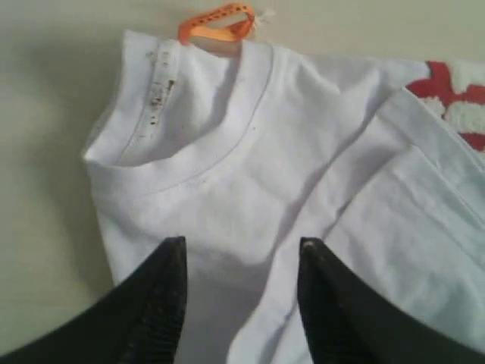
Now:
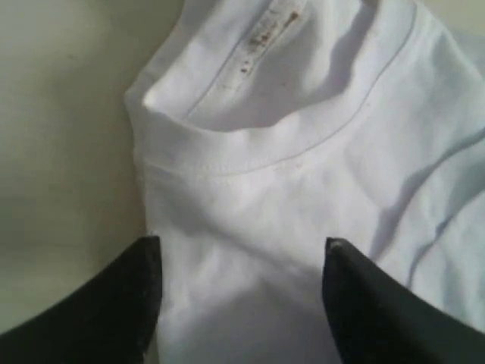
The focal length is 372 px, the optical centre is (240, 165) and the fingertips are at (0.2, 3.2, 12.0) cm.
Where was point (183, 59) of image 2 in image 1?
[109, 124]
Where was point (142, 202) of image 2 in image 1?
[100, 223]
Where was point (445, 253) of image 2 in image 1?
[347, 230]
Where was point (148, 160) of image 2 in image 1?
[94, 195]
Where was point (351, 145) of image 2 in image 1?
[248, 160]
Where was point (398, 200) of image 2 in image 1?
[301, 195]
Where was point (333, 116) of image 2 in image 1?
[221, 142]
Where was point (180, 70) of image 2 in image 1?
[109, 131]
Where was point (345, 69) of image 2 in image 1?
[222, 109]
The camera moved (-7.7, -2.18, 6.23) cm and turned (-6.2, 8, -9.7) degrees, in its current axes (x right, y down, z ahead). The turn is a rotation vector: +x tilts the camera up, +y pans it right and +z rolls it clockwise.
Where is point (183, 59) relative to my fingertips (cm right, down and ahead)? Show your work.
In image 1: (109, 124)
Lens distortion: small
Corrected for the turn = (109, 124) rotated by (6.2, -8, 9.7) degrees = (57, 51)
Parallax in x = 57 - 183 = -126 px
Pixels from centre = 57 - 240 = -183 px
Depth = (focal length × move right - pixels from centre × move ahead) / parallax = (372 × (-7.7) - (-183) × 6.23) / (-126) = (-2864.4 - (-1140.09)) / (-126) = -1724.31 / (-126) = 13.7 cm
Right of the camera = (x - centre x) × depth / focal length = (183 - 240) × 13.7 / 372 = -2.1 cm
Down from the camera = (y - centre y) × depth / focal length = (59 - 165) × 13.7 / 372 = -3.9 cm
Offset = (right, down, depth) - fingertips = (-2.1, -3.9, 13.7) - (0.2, 3.2, 12.0) = (-2.3, -7.1, 1.7) cm
Between the fingers? no
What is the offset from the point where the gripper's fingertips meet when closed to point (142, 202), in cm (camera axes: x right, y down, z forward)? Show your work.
In image 1: (100, 223)
Lens distortion: small
Corrected for the turn = (100, 223) rotated by (6.2, -8, 9.7) degrees = (34, 155)
Parallax in x = 34 - 142 = -108 px
Pixels from centre = 34 - 240 = -206 px
Depth = (focal length × move right - pixels from centre × move ahead) / parallax = (372 × (-7.7) - (-206) × 6.23) / (-108) = (-2864.4 - (-1283.38)) / (-108) = -1581.02 / (-108) = 14.6 cm
Right of the camera = (x - centre x) × depth / focal length = (142 - 240) × 14.6 / 372 = -3.8 cm
Down from the camera = (y - centre y) × depth / focal length = (202 - 165) × 14.6 / 372 = 1.5 cm
Offset = (right, down, depth) - fingertips = (-3.8, 1.5, 14.6) - (0.2, 3.2, 12.0) = (-4.0, -1.7, 2.6) cm
Between the fingers? no
